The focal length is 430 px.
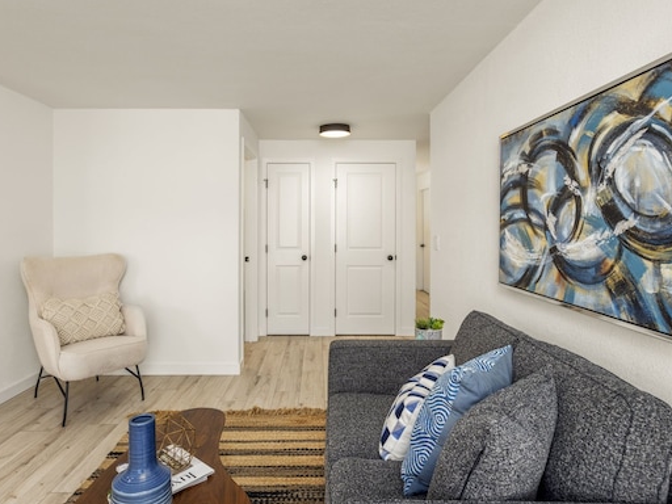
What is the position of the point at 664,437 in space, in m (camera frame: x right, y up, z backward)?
(0.67, -0.38, -0.92)

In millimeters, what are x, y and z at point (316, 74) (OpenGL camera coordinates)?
(-129, 1167, -2832)

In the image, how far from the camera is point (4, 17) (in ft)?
6.63

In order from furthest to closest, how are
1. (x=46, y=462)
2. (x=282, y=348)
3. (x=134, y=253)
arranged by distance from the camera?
1. (x=282, y=348)
2. (x=134, y=253)
3. (x=46, y=462)

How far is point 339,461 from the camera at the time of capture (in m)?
1.39

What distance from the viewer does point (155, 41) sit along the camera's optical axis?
91.2 inches

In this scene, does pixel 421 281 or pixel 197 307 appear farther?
pixel 421 281

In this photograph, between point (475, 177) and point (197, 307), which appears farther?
point (197, 307)

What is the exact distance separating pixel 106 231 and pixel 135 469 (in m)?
3.02

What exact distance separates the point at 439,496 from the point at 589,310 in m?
0.91

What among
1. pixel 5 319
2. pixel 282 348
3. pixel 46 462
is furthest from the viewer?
pixel 282 348

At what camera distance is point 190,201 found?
3.69 metres

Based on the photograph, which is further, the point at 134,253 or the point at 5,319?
the point at 134,253

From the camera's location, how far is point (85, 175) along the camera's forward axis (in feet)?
11.9

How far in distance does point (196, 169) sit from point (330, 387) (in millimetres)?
2353

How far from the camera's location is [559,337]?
1.81 meters

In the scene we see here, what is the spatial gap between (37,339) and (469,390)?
115 inches

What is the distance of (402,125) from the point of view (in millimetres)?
4265

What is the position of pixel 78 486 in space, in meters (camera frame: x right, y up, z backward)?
(-1.26, -1.14, -2.07)

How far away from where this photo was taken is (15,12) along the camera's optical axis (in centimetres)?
197

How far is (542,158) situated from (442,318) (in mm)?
1741

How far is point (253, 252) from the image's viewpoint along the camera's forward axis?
4.85 metres

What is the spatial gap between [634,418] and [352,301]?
4.19m
